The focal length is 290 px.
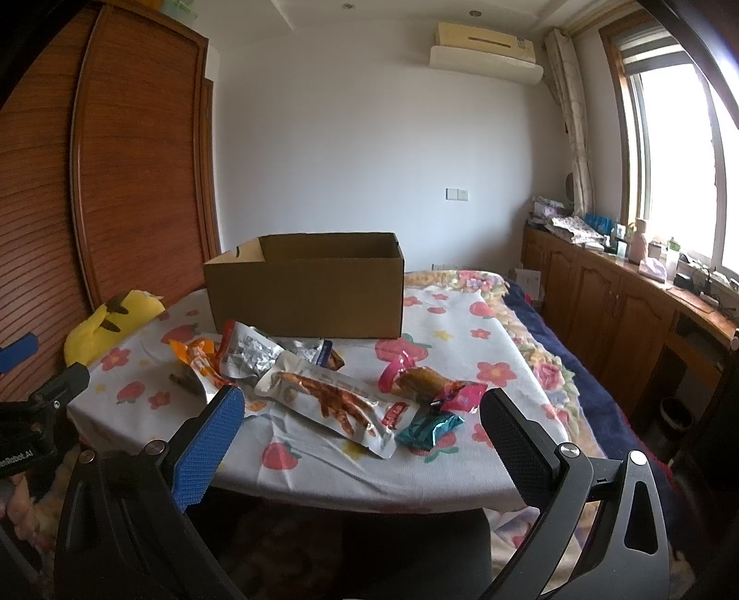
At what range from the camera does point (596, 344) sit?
1.137 metres

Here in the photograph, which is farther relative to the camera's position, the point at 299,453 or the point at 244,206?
the point at 244,206

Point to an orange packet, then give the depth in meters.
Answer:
(198, 360), 0.299 meters

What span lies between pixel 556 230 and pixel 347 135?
5.308 ft

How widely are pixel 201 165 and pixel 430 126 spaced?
158.2 centimetres

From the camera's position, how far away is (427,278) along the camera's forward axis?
1.386 m

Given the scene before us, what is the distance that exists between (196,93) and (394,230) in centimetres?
165.7

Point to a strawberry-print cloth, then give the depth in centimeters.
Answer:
(462, 332), 43.7 centimeters

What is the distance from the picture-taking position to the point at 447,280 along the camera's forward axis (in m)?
1.356

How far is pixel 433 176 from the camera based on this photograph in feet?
6.273

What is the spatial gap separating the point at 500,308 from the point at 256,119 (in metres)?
2.191

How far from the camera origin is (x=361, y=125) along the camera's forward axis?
1.802 meters

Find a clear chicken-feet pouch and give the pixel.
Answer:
(332, 404)

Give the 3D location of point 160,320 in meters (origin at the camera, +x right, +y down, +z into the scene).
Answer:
(-0.420, 0.028, 0.485)

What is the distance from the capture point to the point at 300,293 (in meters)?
0.400

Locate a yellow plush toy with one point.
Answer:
[111, 323]

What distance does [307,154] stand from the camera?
1922 mm

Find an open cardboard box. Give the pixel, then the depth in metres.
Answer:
(305,295), 0.400 metres

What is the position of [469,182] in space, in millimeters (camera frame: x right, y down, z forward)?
(815, -940, 1896)

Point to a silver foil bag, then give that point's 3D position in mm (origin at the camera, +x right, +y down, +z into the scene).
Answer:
(251,353), at (-128, 54, 311)

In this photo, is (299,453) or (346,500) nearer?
(346,500)

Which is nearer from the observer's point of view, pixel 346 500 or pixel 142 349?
pixel 346 500

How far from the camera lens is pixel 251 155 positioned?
1.939 meters
